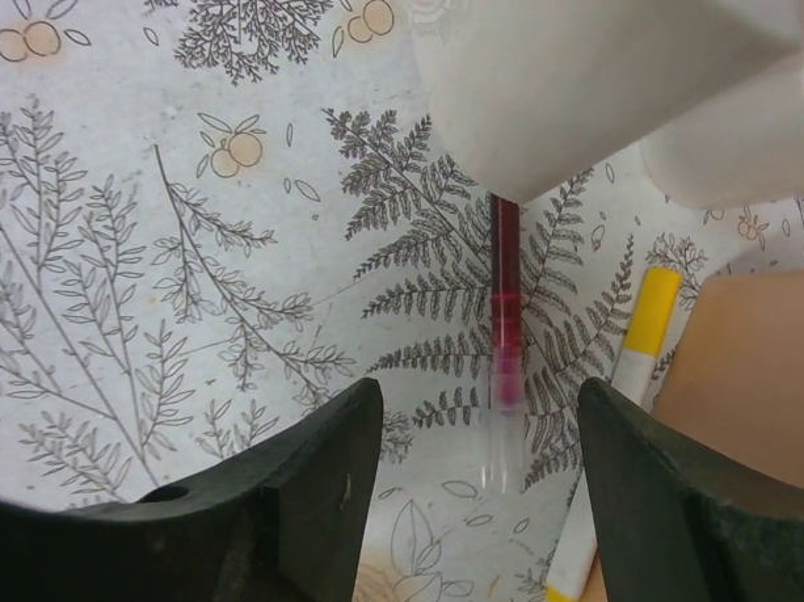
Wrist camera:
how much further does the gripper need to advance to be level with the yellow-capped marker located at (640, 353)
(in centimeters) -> roughly 3.5 cm
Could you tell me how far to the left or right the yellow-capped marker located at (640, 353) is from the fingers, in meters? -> right by 0.055 m
